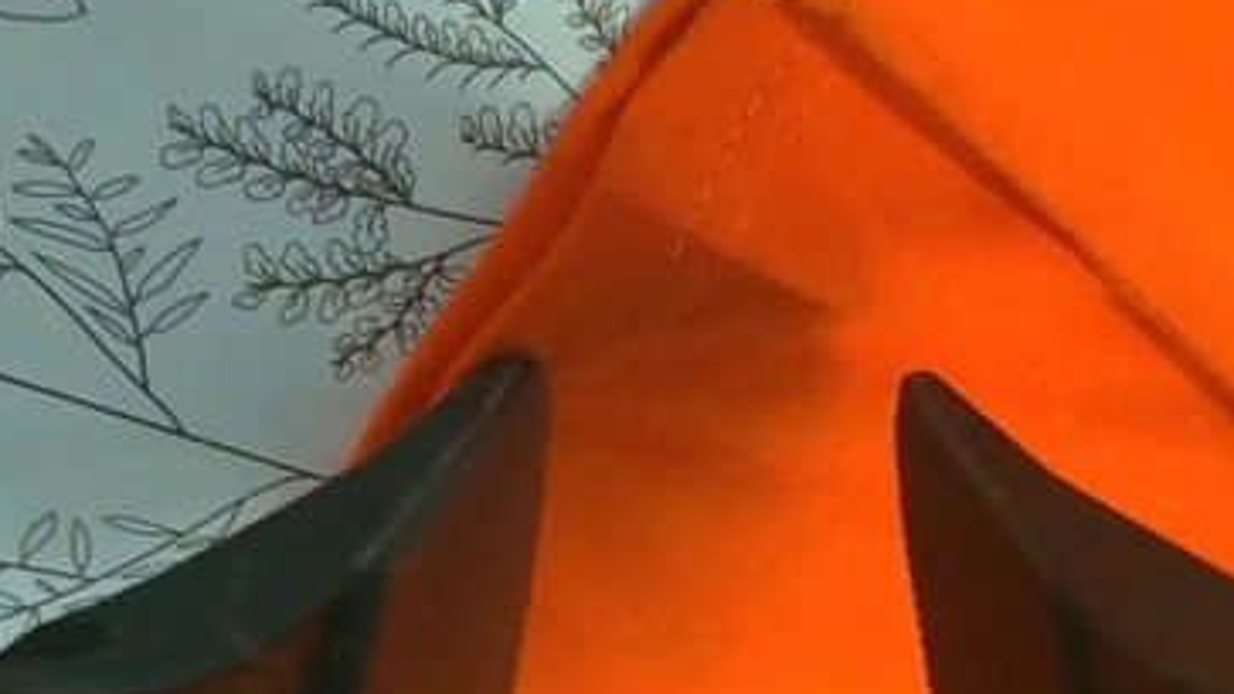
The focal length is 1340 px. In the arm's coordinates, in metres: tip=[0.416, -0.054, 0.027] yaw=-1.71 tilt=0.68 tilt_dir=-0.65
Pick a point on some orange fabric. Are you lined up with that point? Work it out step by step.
Orange fabric: pixel (1218, 45)
Going straight down, the gripper lands at: (683, 370)
Error right in the image ≈ 0.069 m
Error up in the image ≈ 0.035 m
Image right, in the arm's axes = (cos(yaw), sin(yaw)) = (cos(-1.71), sin(-1.71)) = (-0.139, -0.990)
Image up, in the arm's axes = (-sin(yaw), cos(yaw)) = (0.990, -0.139)
Move = error right × image right + error up × image up = 0.069 × (-0.139, -0.990) + 0.035 × (0.990, -0.139) = (0.025, -0.073) m
Target = tip + move = (0.416, -0.054) + (0.025, -0.073) = (0.441, -0.127) m
Distance to move = √(0.025² + (-0.073)²) = 0.077 m
Lined up (within 0.02 m)? 0.077 ≥ 0.02, so no
